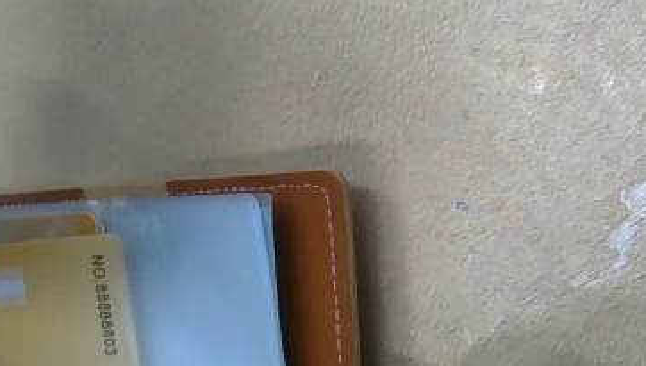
Checking: how far is the point at column 265, row 365 from the point at column 29, row 243? [millimeters] Answer in JSON. -> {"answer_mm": 70}
how far away is the point at column 265, row 365 from the camera in this shot
[millimeters] Answer in JSON. -> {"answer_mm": 163}
Depth reading at the point at column 247, row 263? [millimeters] Answer in JSON. -> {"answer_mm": 165}
What's the camera's distance to the point at column 29, row 243? [millimeters] Answer in JSON. -> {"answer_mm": 197}
What's the camera depth reading for the point at column 636, row 324? [millimeters] Answer in JSON. -> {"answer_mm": 128}
How far does the point at column 61, row 24 lie from the point of view of this shot? [millimeters] Answer in JSON. -> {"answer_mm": 231}
